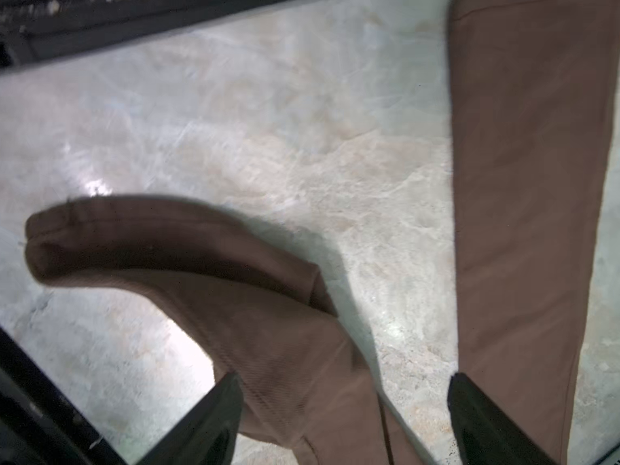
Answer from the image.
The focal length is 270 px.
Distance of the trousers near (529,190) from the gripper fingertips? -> 290 millimetres.
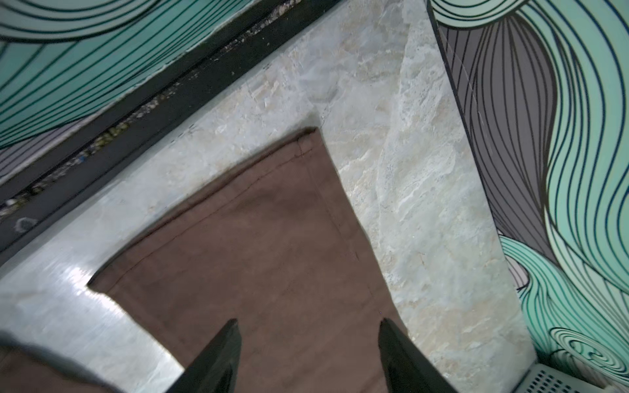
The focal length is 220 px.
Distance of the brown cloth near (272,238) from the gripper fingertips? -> 132 millimetres.
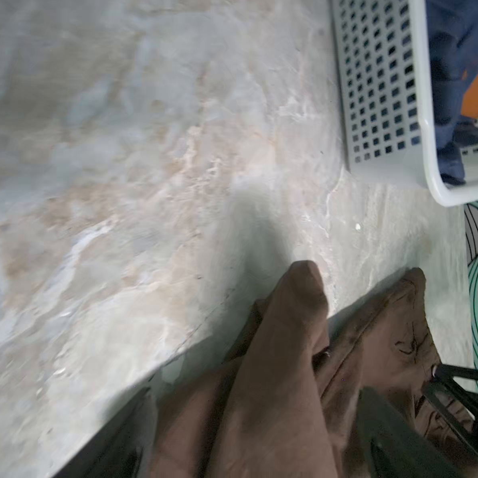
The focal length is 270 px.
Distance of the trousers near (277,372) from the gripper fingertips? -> 80 millimetres.
